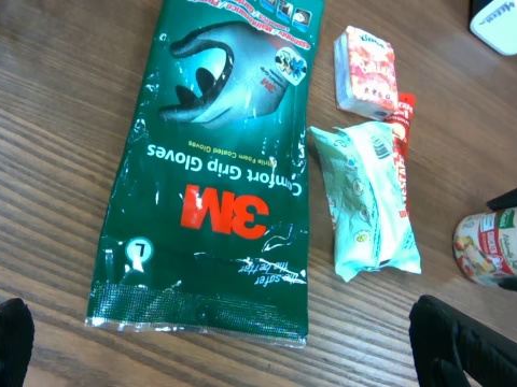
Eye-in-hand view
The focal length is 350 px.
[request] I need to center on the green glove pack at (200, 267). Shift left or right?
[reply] Left
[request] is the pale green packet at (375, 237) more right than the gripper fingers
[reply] Yes
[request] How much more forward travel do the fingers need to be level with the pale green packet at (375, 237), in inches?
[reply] 5.3 in
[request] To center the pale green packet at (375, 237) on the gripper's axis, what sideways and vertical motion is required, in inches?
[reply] Right: 4.1 in; down: 2.5 in
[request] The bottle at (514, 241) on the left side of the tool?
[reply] No
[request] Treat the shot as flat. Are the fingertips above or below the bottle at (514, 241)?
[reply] Below
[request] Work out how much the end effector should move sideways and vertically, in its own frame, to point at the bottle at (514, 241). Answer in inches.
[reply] Right: 9.0 in; down: 3.3 in
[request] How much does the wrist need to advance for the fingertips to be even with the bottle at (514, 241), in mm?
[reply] 161 mm
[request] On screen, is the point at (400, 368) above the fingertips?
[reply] No
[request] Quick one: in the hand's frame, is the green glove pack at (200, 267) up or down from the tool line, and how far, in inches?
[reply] Down: 2.5 in
